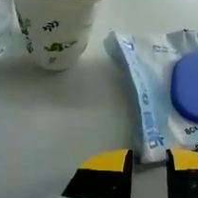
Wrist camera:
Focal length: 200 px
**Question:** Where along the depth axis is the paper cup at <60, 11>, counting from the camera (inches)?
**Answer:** about 3.8 inches

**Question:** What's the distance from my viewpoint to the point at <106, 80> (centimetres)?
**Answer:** about 16.4 centimetres

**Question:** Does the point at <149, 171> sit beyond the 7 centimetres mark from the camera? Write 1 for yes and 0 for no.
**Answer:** 1

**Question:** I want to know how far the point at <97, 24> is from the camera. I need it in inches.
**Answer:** about 7.5 inches

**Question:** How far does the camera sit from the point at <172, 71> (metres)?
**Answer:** about 0.169 metres

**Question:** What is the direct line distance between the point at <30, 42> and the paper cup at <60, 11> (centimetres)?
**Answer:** about 4.2 centimetres

